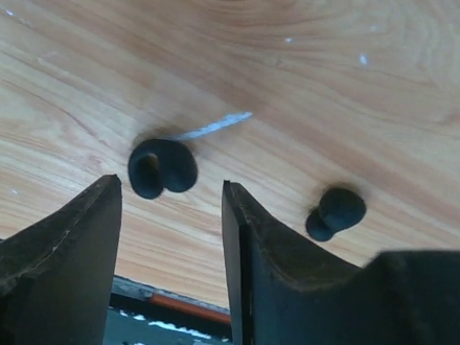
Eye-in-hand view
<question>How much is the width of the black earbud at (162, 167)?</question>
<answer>2.4 cm</answer>
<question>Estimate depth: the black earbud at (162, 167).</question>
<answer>15.9 cm</answer>
